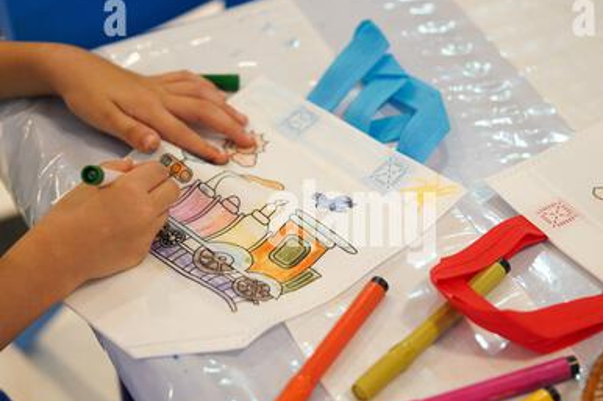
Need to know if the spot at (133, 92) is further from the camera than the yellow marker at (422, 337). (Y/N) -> Y.
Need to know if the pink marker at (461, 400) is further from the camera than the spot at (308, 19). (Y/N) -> N.
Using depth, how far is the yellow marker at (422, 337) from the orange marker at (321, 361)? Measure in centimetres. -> 6.3 centimeters.
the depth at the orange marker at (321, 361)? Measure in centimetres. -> 71.9 centimeters.
